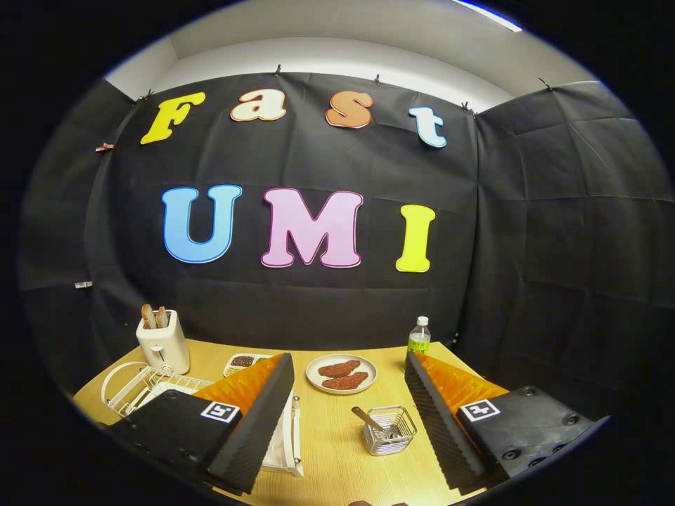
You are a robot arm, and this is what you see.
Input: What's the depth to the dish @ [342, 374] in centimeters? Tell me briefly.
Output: Depth: 55.3 centimetres.
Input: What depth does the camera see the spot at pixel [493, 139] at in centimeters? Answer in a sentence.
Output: The camera is 83.5 centimetres from the spot at pixel [493, 139].
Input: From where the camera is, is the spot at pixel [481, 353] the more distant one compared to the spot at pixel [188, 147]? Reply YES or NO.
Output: YES
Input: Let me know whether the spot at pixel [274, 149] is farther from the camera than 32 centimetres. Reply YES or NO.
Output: YES
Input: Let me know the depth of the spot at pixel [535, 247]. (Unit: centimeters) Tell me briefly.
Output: Around 66.6 centimetres.
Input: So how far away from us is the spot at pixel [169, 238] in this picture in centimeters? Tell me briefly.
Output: 67.5 centimetres from the camera.
